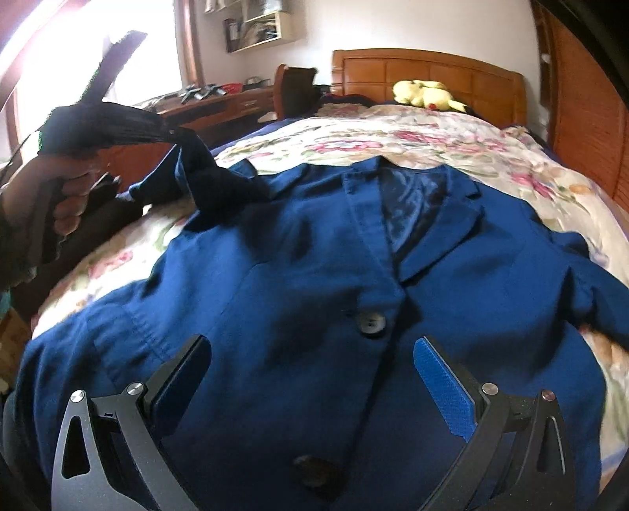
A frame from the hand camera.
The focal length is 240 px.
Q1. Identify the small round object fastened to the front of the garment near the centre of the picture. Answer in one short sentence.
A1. It is a button.

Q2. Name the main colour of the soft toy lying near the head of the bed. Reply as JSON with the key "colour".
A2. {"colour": "yellow"}

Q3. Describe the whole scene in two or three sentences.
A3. A dark blue jacket with buttons is spread out on a bed with a floral cover, in a bedroom with wooden furniture and a bright window. Two dark gripper jaws with blue pads reach in from the bottom of the view. On the left, a hand holds a dark device near one of the jacket's sleeves.

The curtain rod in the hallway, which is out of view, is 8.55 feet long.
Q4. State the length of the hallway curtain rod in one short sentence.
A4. The hallway curtain rod is 8.55 feet long.

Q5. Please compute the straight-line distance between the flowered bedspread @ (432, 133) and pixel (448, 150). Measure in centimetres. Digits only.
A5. 31.3

